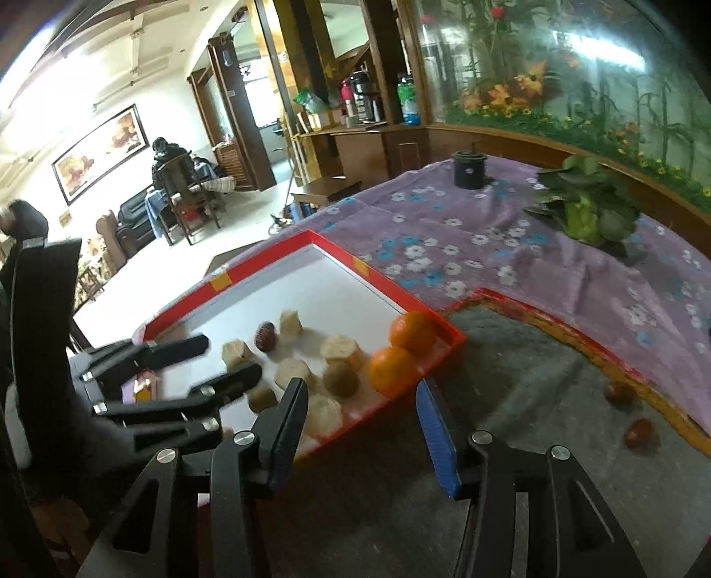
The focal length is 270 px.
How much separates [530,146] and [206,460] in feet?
4.39

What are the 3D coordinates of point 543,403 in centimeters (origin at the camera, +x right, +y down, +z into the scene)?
(12.8, 6.0, 15.2)

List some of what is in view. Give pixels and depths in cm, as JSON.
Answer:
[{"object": "grey felt mat", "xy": [525, 356], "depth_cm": 18.3}]

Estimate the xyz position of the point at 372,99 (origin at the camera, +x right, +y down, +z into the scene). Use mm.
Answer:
(86, -1378, 1342)

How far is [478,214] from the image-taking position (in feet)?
1.15

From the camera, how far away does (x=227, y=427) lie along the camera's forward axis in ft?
0.60

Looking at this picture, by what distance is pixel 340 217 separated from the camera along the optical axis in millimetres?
407

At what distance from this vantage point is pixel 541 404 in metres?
0.15

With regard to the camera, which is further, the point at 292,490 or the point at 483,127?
the point at 483,127

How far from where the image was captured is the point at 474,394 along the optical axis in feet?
0.57

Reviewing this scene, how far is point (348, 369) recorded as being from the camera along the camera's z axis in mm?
182

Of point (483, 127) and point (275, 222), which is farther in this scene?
point (275, 222)

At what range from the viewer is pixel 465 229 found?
329 millimetres

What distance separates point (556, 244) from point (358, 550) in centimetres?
37.6

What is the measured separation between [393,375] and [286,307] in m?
0.15

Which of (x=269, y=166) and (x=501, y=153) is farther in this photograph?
(x=269, y=166)

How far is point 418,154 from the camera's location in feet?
4.24

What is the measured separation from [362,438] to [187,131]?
16.802 feet
